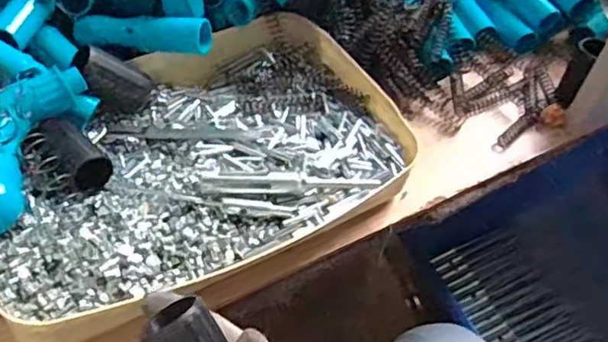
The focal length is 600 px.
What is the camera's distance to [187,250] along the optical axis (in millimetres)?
405

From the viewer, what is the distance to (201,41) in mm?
496

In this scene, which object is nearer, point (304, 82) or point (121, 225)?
point (121, 225)

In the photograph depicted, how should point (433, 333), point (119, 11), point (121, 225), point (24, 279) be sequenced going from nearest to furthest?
point (24, 279)
point (121, 225)
point (119, 11)
point (433, 333)

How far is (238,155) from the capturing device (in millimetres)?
469

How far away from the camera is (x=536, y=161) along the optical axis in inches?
21.87

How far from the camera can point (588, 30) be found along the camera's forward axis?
642mm

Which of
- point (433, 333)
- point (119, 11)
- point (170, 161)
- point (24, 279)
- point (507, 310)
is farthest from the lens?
point (507, 310)

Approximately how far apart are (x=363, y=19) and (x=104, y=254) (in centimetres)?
32.2

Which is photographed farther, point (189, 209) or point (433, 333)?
point (433, 333)

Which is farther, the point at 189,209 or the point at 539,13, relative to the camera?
the point at 539,13

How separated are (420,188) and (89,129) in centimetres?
27.8

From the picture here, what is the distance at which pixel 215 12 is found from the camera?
1.773 feet

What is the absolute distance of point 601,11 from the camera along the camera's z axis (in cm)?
63.6

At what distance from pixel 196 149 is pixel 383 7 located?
0.231 metres

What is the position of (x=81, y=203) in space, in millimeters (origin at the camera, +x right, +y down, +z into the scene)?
(-157, 23, 417)

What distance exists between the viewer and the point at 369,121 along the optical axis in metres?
0.510

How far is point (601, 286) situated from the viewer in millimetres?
773

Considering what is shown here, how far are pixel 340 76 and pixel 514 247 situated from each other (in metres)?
0.403

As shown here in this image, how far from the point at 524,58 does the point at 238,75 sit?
0.292 metres

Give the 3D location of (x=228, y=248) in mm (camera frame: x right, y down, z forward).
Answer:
(-52, 53, 412)

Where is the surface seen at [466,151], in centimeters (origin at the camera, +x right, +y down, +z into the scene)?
(14.5, -1.7, 54.9)

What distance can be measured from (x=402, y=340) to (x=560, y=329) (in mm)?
271
